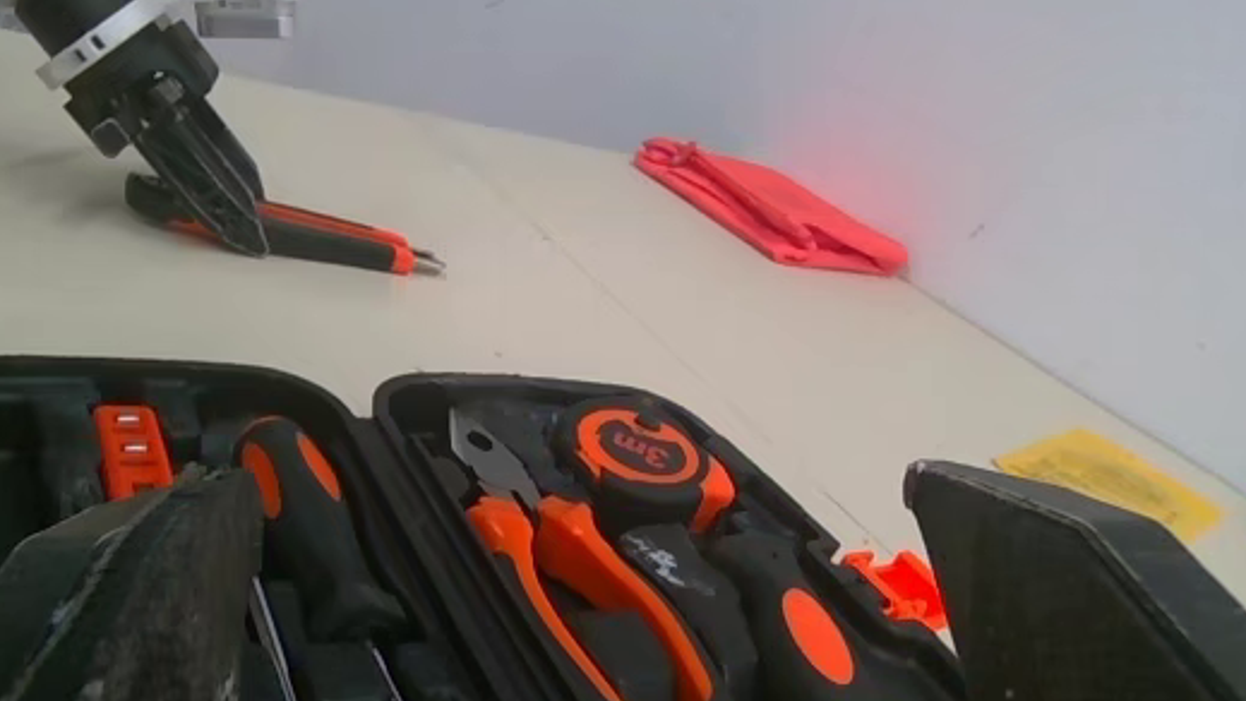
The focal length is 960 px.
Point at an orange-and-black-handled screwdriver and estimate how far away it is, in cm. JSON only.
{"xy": [313, 531], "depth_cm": 25.6}
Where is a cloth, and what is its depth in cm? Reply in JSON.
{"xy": [767, 207], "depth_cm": 76.1}
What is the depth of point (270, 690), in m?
0.210
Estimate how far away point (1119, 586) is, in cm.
6.8
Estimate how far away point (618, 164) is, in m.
0.856
